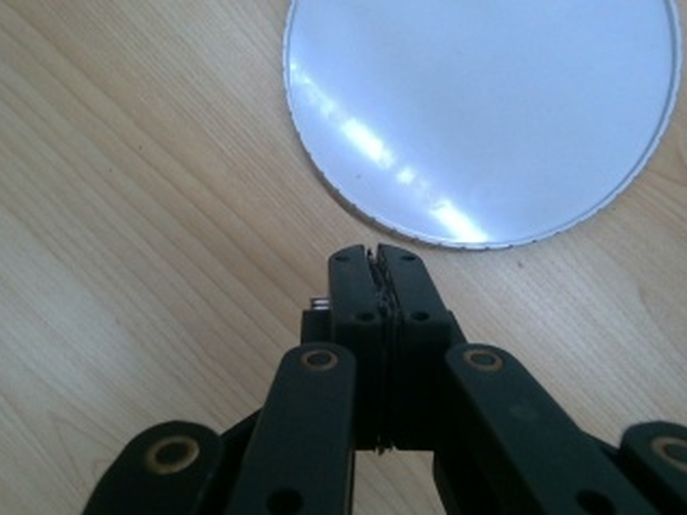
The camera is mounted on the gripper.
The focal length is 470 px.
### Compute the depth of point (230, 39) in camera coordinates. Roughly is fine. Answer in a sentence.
Point (230, 39) lies at roughly 0.22 m from the camera.

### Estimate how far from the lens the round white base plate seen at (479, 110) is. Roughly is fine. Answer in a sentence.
The round white base plate seen at (479, 110) sits 0.20 m from the camera.

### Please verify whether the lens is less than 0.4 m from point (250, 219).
yep

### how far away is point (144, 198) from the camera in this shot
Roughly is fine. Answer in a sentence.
The distance between the lens and point (144, 198) is 0.22 m.

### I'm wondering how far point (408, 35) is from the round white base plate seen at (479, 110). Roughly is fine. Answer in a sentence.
The straight-line distance between the round white base plate seen at (479, 110) and point (408, 35) is 0.05 m.

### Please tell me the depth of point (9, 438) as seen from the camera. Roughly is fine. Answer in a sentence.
Looking through the camera, point (9, 438) is about 0.22 m away.

